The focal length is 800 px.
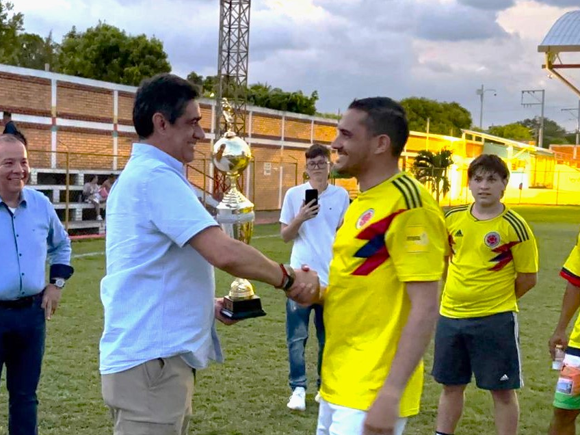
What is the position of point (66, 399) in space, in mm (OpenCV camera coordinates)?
(-1755, 1427, 6136)

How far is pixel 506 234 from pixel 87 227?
18145 millimetres

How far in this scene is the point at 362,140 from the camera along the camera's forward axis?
9.38 feet

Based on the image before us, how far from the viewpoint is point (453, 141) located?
182 feet

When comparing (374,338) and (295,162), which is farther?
(295,162)

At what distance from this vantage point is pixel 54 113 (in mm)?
26625

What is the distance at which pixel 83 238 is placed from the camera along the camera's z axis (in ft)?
66.3

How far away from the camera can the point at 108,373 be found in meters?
2.85

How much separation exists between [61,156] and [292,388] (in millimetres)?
21913

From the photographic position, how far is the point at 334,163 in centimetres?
302

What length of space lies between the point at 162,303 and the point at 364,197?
32.0 inches

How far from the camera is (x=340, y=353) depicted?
2841 millimetres

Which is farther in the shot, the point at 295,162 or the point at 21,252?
the point at 295,162

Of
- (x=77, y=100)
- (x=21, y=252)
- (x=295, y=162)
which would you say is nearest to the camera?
(x=21, y=252)

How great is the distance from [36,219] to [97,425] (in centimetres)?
180

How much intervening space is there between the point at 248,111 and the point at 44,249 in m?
32.9

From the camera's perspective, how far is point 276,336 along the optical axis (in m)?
8.91

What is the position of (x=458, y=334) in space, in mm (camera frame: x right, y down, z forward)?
(1024, 711, 4896)

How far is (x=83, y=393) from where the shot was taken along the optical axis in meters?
6.31

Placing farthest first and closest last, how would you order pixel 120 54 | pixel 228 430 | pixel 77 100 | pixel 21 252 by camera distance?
pixel 120 54 > pixel 77 100 > pixel 228 430 > pixel 21 252

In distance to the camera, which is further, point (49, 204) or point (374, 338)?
point (49, 204)

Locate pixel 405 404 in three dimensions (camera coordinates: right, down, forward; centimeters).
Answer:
(40, 65, 279)

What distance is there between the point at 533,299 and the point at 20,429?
9290mm
